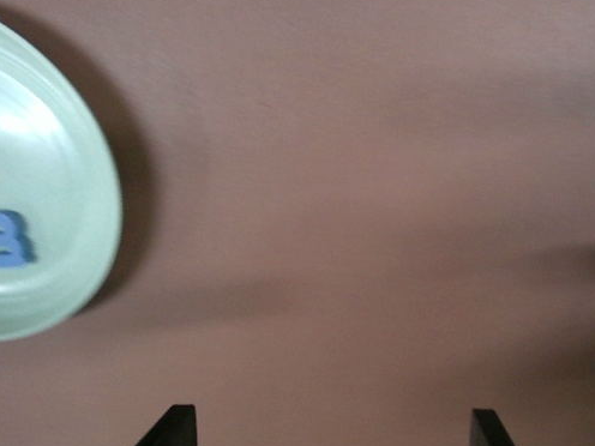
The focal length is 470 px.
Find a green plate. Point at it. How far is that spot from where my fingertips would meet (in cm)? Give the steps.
Where the fingertips would meet: pixel (334, 431), depth ≈ 16.4 cm
Green plate: pixel (49, 209), depth ≈ 28.8 cm
Ahead = object depth - fingertip depth = 28.8 - 16.4 = 12.4 cm
Right of the fingertips ≈ -18.6 cm
Down from the fingertips ≈ -9.1 cm
Straight-line distance = √(ahead² + right² + down²) = √(12.4² + (-18.6)² + (-9.1)²) = 24.1 cm
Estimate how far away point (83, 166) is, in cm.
27.7
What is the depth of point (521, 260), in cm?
32.4
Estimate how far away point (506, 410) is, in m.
0.366
